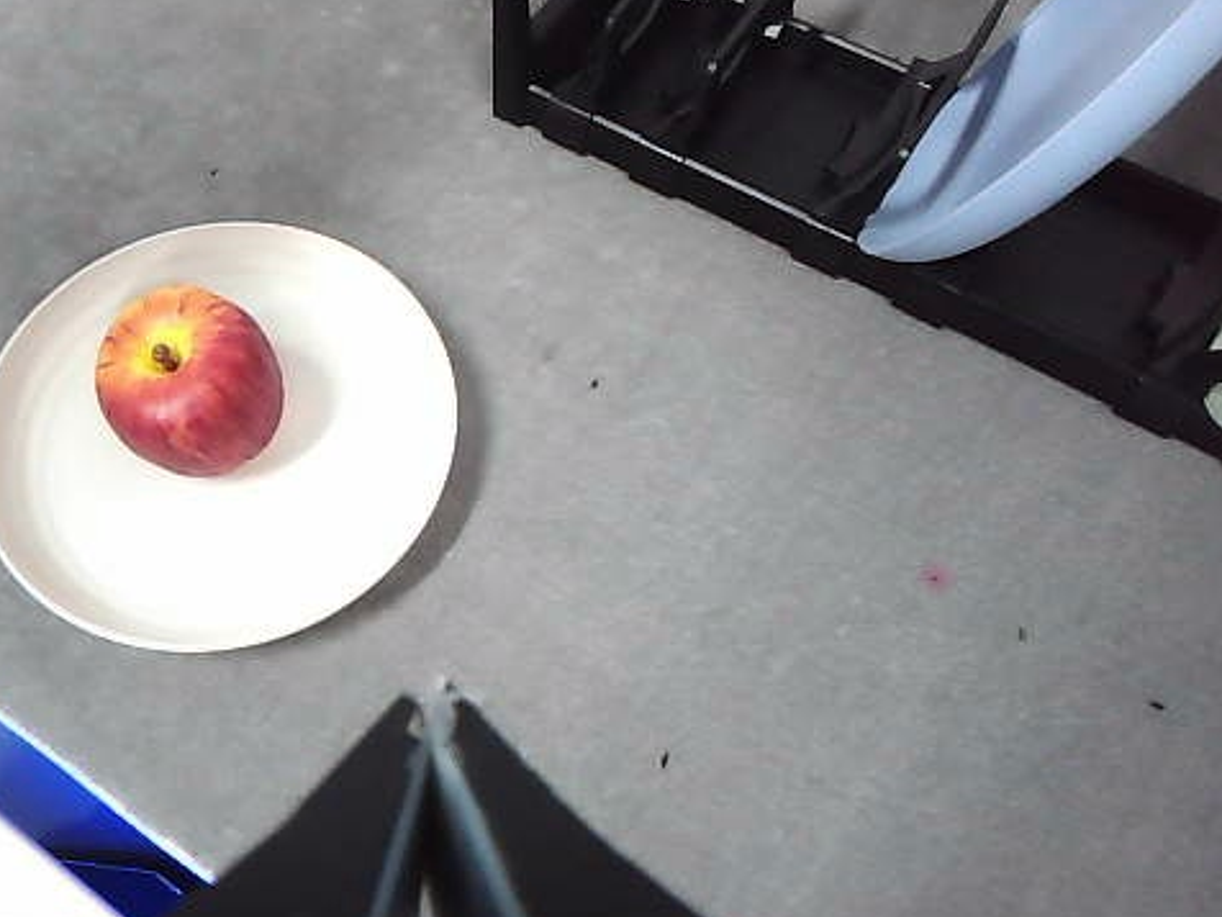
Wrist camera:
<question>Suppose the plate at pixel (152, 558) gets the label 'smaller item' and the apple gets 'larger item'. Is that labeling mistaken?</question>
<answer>yes</answer>
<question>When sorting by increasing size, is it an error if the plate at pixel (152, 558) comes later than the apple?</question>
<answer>no</answer>
